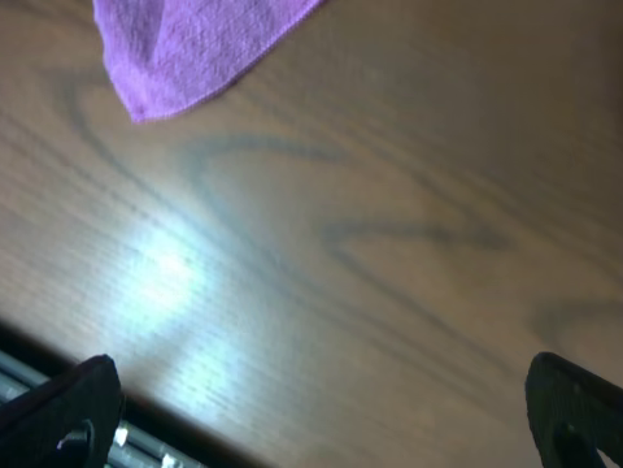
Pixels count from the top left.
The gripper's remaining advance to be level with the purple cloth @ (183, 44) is 7.3 in.
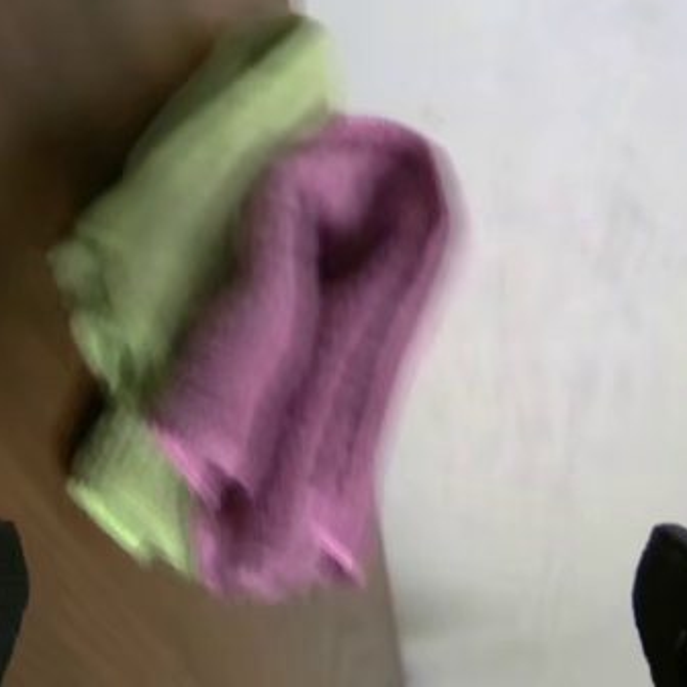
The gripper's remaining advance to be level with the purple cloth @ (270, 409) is 3.3 in.
